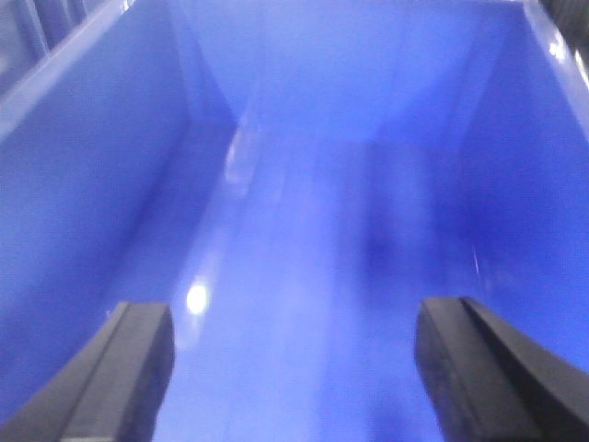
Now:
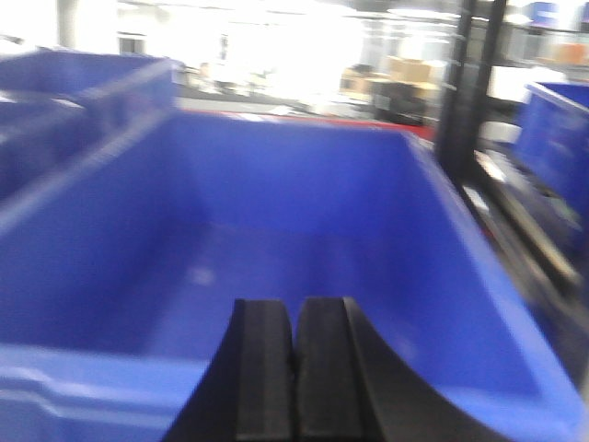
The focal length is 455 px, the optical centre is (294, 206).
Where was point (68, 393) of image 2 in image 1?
out of view
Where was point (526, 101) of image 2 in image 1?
out of view
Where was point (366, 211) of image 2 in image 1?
[445, 113]
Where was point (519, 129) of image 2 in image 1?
out of view
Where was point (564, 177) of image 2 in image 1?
out of view
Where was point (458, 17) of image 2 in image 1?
out of view
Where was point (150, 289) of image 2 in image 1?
[163, 237]
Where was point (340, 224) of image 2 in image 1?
[406, 129]
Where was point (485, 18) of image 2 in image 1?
out of view
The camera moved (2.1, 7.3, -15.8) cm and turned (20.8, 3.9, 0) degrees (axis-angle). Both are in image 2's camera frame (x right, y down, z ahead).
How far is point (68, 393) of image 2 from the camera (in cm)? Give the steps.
Same point in image 1: out of view, so can't triangulate
Depth by eye ≈ 20.0 cm
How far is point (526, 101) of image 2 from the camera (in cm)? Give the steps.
Same point in image 1: out of view, so can't triangulate
Depth by eye ≈ 97.0 cm
